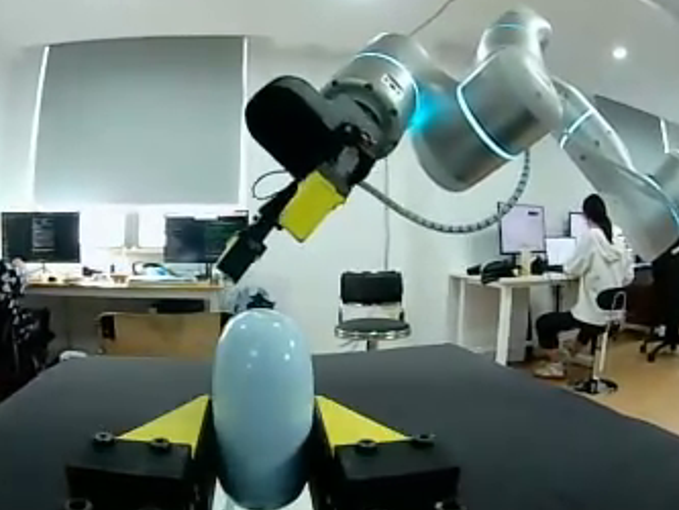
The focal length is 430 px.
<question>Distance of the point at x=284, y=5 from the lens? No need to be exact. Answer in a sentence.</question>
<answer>The point at x=284, y=5 has a depth from the camera of 2.4 meters.</answer>
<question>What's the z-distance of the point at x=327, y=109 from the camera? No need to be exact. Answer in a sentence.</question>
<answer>From the lens, the point at x=327, y=109 is about 0.3 meters away.</answer>
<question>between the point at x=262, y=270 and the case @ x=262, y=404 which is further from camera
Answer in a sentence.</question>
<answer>Given the point at x=262, y=270 and the case @ x=262, y=404, the farther one from the lens is the point at x=262, y=270.</answer>
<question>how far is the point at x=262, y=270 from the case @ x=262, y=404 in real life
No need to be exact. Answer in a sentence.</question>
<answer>As the crow flies, the case @ x=262, y=404 to the point at x=262, y=270 is 2.7 meters.</answer>
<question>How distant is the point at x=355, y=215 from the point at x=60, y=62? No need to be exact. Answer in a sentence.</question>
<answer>The vector from the point at x=60, y=62 to the point at x=355, y=215 has a length of 2.5 meters.</answer>
